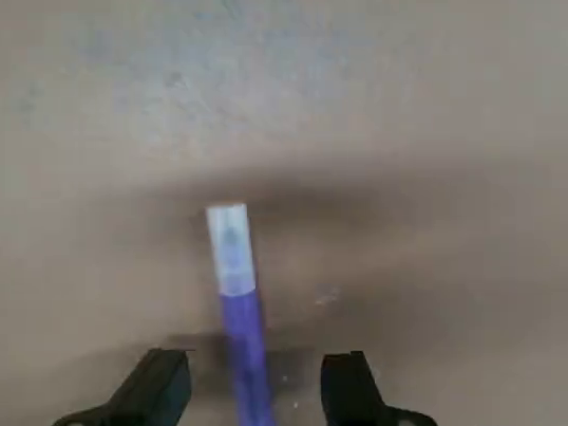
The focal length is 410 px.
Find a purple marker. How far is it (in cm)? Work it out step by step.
Pixel: (246, 360)
Edges: (228, 344), (262, 339)
Span in pixels = √((262 − 228)² + (344 − 339)²) = 34 px
Physical span ≈ 1.5 cm
Depth = focal length × physical span / span in pixels = 410 × 1.5 / 34 = 18.1 cm
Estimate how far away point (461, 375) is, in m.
0.19
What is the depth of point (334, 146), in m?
0.16
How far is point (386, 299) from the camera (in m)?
0.18
